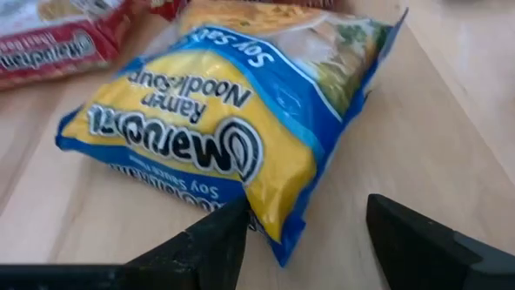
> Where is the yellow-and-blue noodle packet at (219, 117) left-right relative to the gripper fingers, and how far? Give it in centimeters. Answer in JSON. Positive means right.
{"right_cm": -3.1}
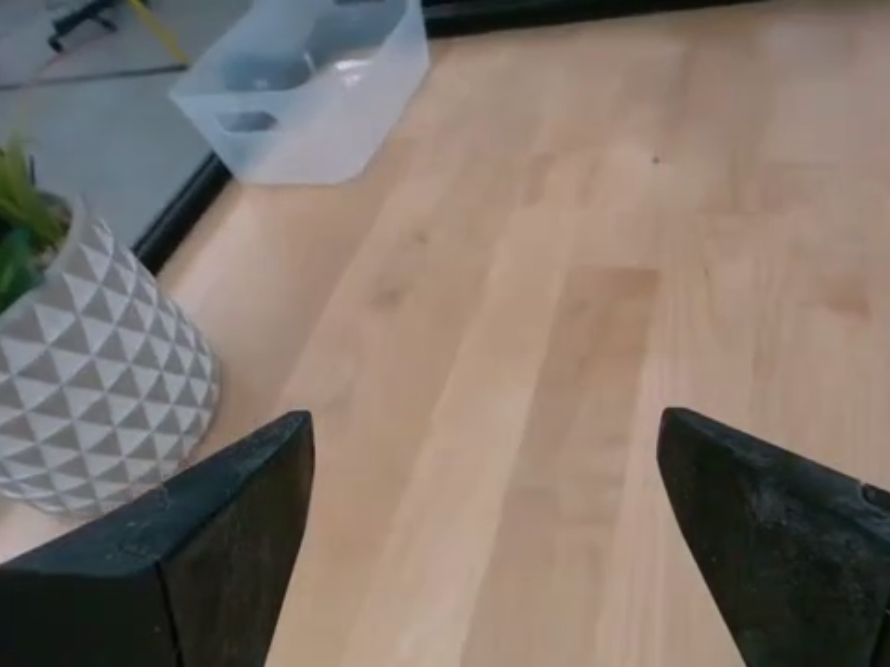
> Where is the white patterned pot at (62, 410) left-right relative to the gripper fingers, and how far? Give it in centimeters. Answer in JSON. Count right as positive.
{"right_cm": -17.1}
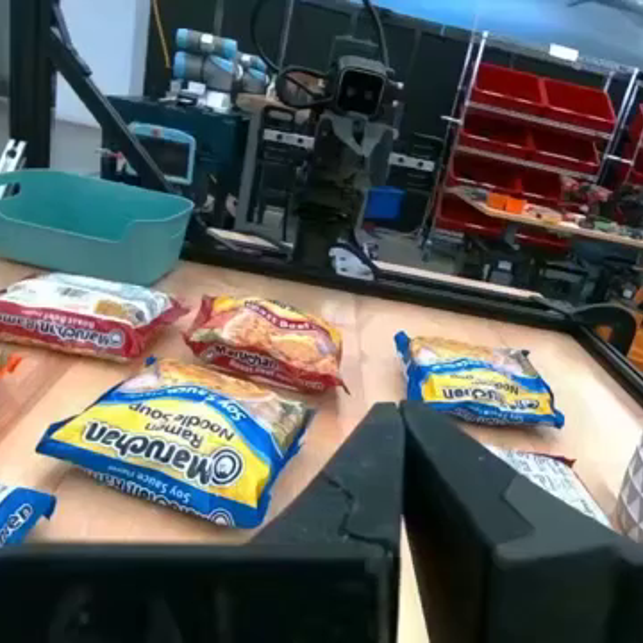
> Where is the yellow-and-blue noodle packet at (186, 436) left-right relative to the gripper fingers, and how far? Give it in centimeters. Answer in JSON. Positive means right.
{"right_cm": -9.9}
